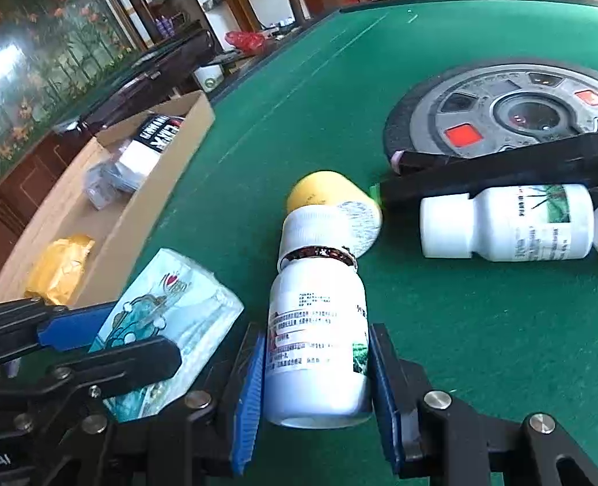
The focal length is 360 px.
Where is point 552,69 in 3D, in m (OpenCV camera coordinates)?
(0.228, -0.159, 0.233)

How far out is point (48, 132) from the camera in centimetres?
228.9

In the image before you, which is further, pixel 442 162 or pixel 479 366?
pixel 442 162

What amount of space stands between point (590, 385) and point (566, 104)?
0.212 meters

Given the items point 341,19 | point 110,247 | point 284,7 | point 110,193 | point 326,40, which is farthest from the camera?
point 284,7

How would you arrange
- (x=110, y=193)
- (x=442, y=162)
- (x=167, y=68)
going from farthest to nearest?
1. (x=167, y=68)
2. (x=110, y=193)
3. (x=442, y=162)

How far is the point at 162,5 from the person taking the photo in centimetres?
272.9

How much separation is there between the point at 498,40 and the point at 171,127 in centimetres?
37.4

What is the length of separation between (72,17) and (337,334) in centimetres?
354.3

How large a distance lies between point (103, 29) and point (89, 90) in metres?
0.613

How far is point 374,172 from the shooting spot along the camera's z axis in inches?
9.03

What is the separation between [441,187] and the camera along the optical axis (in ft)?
0.502

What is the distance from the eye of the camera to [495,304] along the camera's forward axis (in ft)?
0.451

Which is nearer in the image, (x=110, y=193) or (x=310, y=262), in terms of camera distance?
(x=310, y=262)

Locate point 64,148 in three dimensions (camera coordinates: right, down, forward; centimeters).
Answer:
(-195.0, -77.0, 239.8)

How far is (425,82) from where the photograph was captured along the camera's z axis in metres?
0.290

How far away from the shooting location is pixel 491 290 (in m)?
0.142

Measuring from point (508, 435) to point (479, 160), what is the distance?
0.121 metres

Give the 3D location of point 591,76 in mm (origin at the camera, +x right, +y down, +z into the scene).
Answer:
(255, -147, 206)

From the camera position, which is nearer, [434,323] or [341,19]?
[434,323]

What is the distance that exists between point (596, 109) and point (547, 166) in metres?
0.147

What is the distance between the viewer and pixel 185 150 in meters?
0.345

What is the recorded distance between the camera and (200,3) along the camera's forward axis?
2.496 meters
